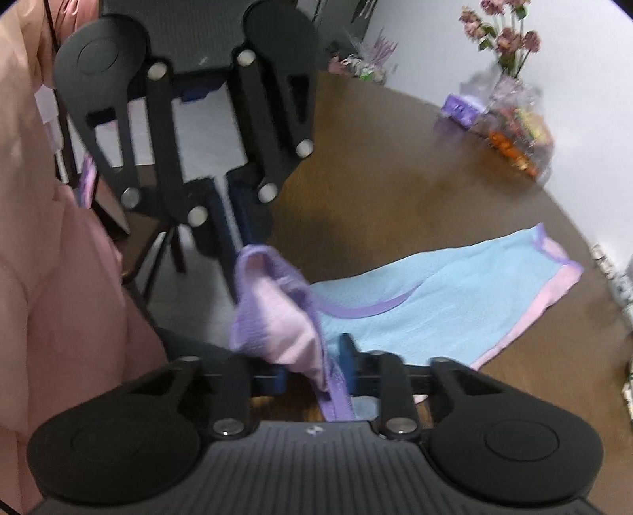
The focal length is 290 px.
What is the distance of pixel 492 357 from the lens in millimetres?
207

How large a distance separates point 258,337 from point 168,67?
114 millimetres

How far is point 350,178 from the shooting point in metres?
0.33

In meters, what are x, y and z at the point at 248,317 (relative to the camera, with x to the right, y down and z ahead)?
(-0.024, 0.017, 0.098)

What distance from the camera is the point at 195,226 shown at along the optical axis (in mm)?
108

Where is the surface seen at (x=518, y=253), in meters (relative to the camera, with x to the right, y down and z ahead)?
(0.253, -0.018, 0.307)

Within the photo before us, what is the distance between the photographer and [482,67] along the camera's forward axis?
0.89 metres

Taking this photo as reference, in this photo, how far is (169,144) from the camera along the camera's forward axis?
94 millimetres

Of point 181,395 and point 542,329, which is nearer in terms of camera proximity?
point 181,395

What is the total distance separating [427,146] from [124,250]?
63.8cm

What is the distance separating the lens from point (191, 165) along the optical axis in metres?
1.44

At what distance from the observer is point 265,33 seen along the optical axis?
0.343 feet

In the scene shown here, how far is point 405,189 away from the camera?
0.35 meters

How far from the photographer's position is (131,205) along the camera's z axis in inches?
3.59

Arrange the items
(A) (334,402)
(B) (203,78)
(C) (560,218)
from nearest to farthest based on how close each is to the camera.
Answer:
(B) (203,78), (A) (334,402), (C) (560,218)

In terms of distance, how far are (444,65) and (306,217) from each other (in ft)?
4.84

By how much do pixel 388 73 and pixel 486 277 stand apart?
208.6 cm

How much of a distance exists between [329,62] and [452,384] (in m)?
2.85

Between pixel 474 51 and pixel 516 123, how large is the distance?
650mm

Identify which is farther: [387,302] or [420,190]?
[420,190]

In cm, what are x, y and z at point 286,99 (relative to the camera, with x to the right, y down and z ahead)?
(-1.4, -7.6, 11.7)

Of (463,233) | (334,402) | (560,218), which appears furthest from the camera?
(560,218)

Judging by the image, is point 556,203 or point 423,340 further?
point 556,203
